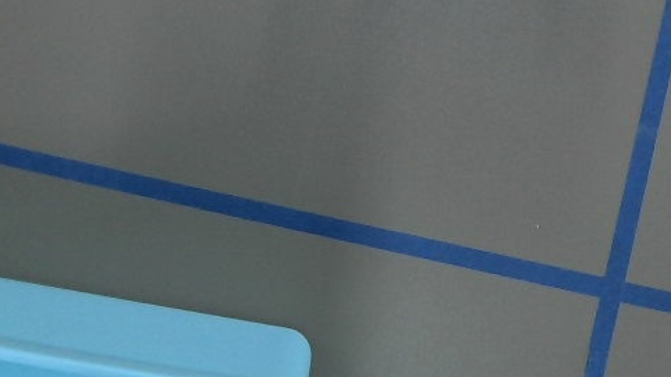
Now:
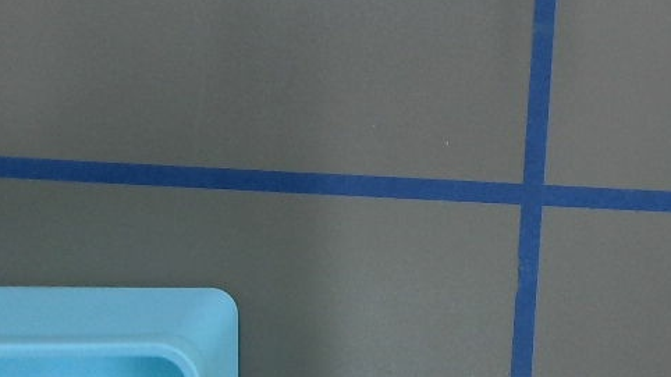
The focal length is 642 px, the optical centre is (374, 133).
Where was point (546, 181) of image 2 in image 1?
[628, 279]
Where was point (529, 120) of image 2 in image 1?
[620, 217]
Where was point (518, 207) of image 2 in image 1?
[596, 300]
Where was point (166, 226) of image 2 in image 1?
[255, 261]
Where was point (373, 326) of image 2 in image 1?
out of view
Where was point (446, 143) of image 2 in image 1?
[536, 226]
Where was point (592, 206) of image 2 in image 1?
[668, 310]
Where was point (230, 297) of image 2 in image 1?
[307, 342]
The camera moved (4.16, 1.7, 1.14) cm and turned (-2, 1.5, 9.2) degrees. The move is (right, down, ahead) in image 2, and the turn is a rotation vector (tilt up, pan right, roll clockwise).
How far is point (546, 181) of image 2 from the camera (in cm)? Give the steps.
Match in image 1: (628, 279)
Lens distortion: small
Without the rotation = (628, 279) rotated by (2, -1.5, -9.2) degrees = (625, 214)
Disparity in x = 625 − 546 = 79 px
Pixels from centre = 625 − 374 = 251 px
Depth = (focal length × move right − pixels from centre × move ahead) ÷ disparity = (642 × 4.16 − 251 × 1.14) ÷ 79 = (2670.72 − 286.14) ÷ 79 = 2384.58 ÷ 79 = 30.2 cm
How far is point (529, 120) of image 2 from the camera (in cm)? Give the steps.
Match in image 1: (620, 217)
Lens distortion: small
Without the rotation = (620, 217) rotated by (2, -1.5, -9.2) degrees = (609, 155)
Disparity in x = 609 − 529 = 80 px
Pixels from centre = 609 − 374 = 235 px
Depth = (focal length × move right − pixels from centre × move ahead) ÷ disparity = (642 × 4.16 − 235 × 1.14) ÷ 80 = (2670.72 − 267.9) ÷ 80 = 2402.82 ÷ 80 = 30.0 cm
